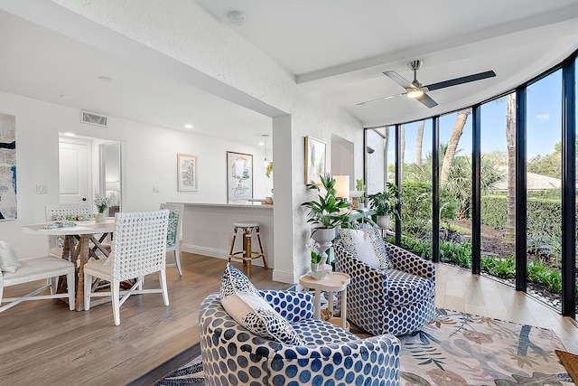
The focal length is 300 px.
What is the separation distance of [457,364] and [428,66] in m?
2.82

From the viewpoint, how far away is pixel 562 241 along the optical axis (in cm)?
288

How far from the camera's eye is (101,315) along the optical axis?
2648 millimetres

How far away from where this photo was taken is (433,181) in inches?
193

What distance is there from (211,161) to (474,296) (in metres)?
5.77

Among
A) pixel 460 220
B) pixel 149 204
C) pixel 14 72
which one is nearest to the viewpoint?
pixel 14 72

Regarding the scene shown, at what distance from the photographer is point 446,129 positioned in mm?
4754

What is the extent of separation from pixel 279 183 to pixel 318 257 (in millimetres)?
1376

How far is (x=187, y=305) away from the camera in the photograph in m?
2.87

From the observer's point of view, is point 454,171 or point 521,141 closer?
point 521,141

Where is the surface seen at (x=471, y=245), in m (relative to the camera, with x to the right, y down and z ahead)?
(2.64, 0.76, 4.34)

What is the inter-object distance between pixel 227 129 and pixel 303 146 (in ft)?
9.89

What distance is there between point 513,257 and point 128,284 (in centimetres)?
465

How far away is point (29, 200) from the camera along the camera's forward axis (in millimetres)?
4227

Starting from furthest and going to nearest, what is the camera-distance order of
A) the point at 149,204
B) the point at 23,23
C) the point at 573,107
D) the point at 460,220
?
the point at 149,204, the point at 460,220, the point at 573,107, the point at 23,23

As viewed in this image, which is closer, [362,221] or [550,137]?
[550,137]

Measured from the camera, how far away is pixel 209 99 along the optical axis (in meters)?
4.26

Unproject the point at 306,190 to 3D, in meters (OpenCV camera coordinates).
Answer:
(0.23, -0.03, 3.86)

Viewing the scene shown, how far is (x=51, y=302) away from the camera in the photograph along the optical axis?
2.94 metres

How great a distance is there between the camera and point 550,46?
2789 millimetres

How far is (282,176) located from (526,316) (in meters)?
2.80

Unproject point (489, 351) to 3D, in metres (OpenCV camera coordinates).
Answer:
(1.48, 1.17, 2.22)

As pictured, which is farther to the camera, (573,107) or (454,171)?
(454,171)
